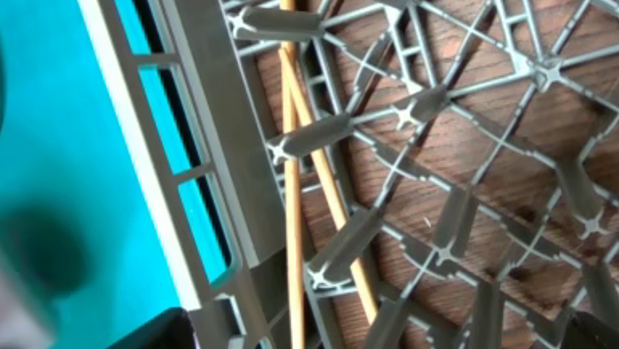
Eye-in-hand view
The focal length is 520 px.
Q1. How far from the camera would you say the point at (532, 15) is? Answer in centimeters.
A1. about 22.9 centimeters

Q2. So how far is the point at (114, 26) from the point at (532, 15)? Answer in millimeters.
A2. about 178 millimeters

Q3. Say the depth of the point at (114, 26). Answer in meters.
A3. about 0.197 meters

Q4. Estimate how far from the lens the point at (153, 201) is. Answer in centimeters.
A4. about 20.2 centimeters

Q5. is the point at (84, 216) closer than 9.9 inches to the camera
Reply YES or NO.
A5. NO

